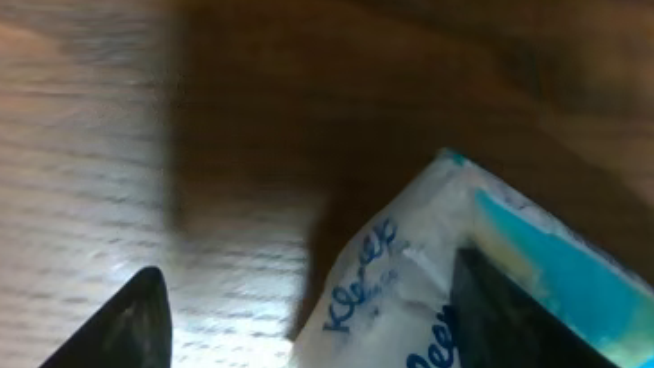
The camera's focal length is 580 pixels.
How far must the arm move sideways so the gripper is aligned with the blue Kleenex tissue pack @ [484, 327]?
Just about 2.6 cm to the right.
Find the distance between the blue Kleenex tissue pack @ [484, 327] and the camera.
Roughly 7.9 cm.
